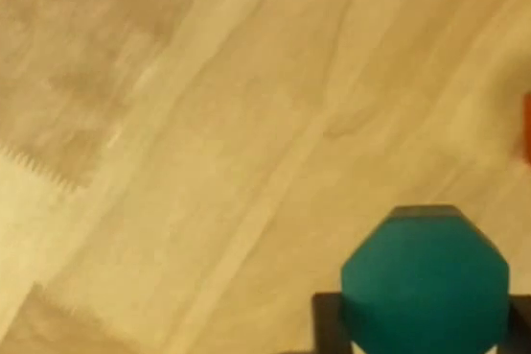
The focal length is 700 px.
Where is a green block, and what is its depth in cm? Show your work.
Location: (427, 271)
Endpoints: (368, 238), (483, 353)
Apparent size = sqrt((483 - 368)^2 + (353 - 238)^2) = 163 px
Physical size: about 3.6 cm
Depth = focal length * physical size / apparent size = 700 * 3.6 / 163 = 15.5 cm
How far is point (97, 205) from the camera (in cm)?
31.9
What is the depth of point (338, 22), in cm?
30.5
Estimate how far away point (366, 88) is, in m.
0.312
